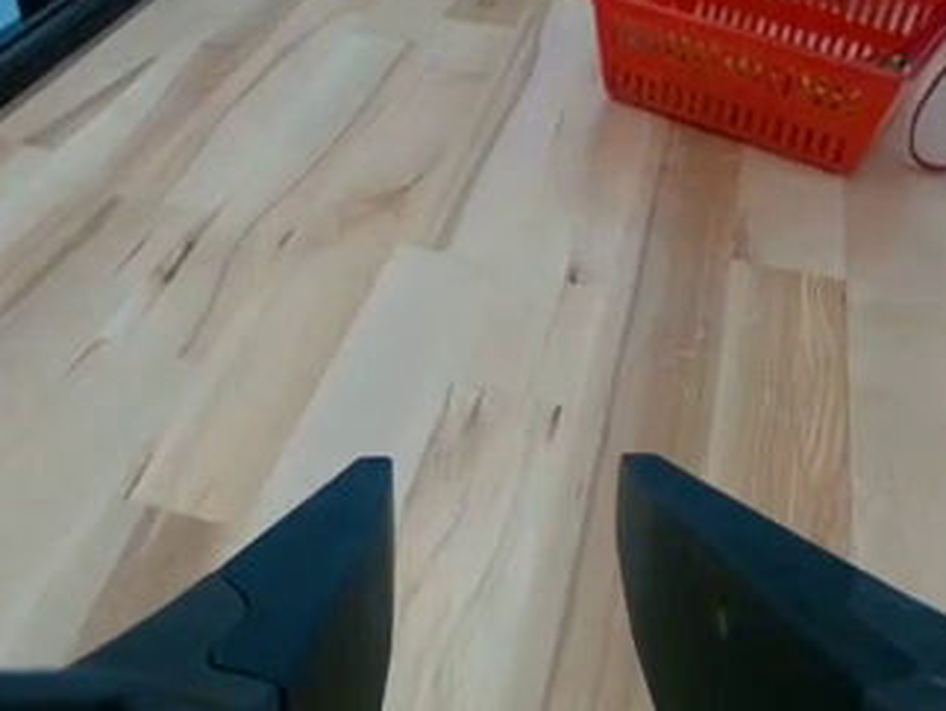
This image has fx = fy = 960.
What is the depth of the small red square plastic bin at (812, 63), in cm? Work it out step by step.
Physical size ≈ 14.3 cm
Opposite edges: (594, 6), (908, 80)
Size in the image = √((908 − 594)² + (80 − 6)²) = 323 px
Distance from the camera = focal length × physical size ÷ size in the image = 960 × 14.3 ÷ 323 = 42.5 cm
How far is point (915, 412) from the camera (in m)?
0.317
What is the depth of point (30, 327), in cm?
35.2
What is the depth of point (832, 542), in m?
0.279
